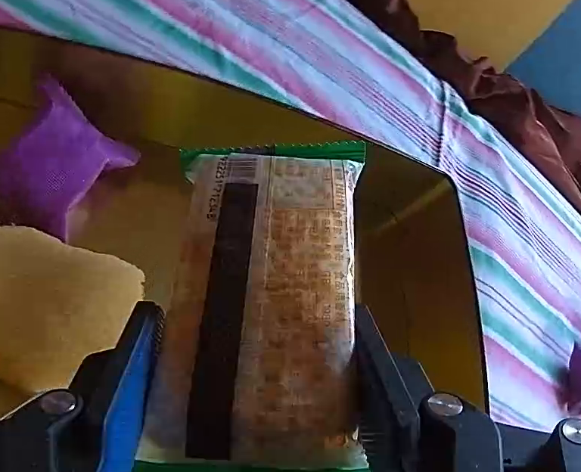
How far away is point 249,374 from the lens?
98 mm

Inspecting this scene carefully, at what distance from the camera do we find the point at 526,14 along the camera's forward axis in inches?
29.70

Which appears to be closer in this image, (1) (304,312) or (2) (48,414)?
(2) (48,414)

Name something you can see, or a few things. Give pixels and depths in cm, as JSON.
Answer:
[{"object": "yellow sponge", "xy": [45, 313], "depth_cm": 13.7}, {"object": "green-edged snack bar packet", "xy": [268, 313], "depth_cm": 10.7}, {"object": "purple sachet", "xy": [45, 166], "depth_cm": 15.8}]

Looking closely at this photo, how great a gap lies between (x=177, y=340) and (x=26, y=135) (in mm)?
110

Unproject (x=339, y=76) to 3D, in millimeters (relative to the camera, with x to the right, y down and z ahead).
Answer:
(36, -113, 318)

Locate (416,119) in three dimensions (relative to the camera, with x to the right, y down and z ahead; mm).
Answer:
(100, -89, 345)

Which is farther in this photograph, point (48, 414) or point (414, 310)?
point (414, 310)

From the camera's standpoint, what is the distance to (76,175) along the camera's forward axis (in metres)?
0.166

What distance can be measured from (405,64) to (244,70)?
167 millimetres

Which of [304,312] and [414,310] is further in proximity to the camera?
[414,310]

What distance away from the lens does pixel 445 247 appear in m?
0.239

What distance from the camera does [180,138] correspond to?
219 mm

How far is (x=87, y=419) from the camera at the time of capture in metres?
0.072

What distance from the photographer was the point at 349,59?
33.3 centimetres

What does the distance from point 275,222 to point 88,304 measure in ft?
0.245

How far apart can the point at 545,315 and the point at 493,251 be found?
3.29 inches

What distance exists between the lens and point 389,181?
24.7 centimetres
